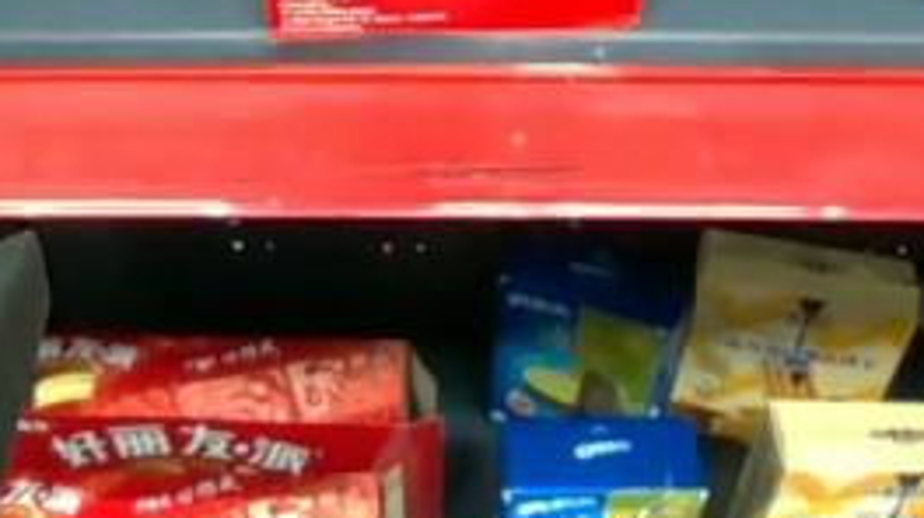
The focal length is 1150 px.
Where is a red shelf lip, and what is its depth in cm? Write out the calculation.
Location: (348, 145)
Edges: (528, 70), (528, 217)
Span in pixels = 217 - 70 = 147 px
Actual span ~ 3.4 cm
Distance from the camera = focal length * actual span / span in pixels = 1150 * 3.4 / 147 = 26.6 cm
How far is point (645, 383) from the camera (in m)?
0.590
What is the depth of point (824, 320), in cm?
56.6
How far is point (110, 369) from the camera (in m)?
0.549
